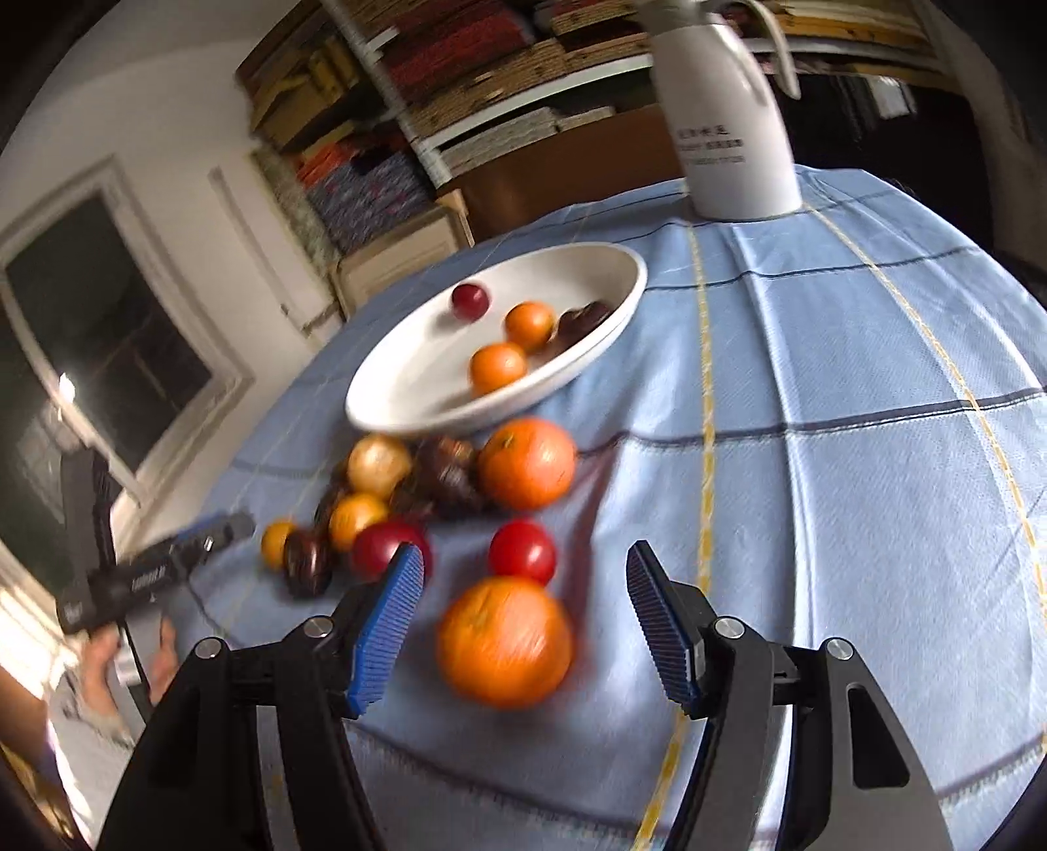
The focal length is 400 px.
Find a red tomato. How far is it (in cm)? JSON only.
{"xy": [522, 554], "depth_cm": 15.1}
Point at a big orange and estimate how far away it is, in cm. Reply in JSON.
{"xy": [504, 640], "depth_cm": 11.3}
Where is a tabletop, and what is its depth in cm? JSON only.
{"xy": [851, 459], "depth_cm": 13.3}
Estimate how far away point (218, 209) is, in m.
0.982
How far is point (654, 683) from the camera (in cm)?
11.4
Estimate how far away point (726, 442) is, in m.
0.172
